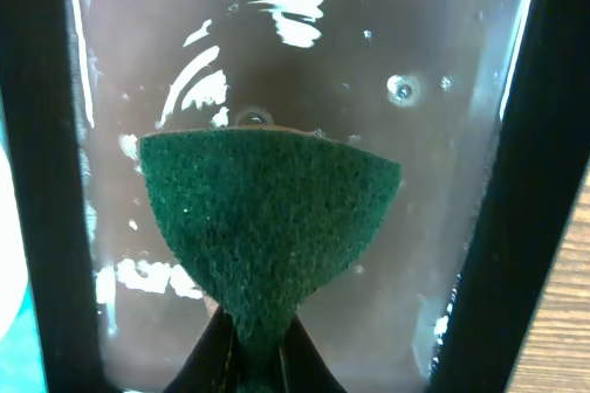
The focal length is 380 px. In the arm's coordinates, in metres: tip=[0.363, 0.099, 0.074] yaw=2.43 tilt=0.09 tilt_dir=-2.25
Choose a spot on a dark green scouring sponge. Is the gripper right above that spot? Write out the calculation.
Dark green scouring sponge: pixel (272, 195)
Where the gripper would land: (253, 320)
Error right in the image ~ 0.004 m
Error up in the image ~ 0.037 m
Image right, in the arm's axes = (cos(yaw), sin(yaw)) = (cos(2.43), sin(2.43)) = (-0.757, 0.653)
Image up, in the arm's axes = (-sin(yaw), cos(yaw)) = (-0.653, -0.757)
Move = error right * image right + error up * image up = 0.004 * (-0.757, 0.653) + 0.037 * (-0.653, -0.757) = (-0.027, -0.025) m
New position = tip + move = (0.363, 0.099) + (-0.027, -0.025) = (0.336, 0.074) m
Distance to move = sqrt((-0.027)**2 + (-0.025)**2) = 0.037 m
Lined up (within 0.02 m)? 0.037 >= 0.02, so no
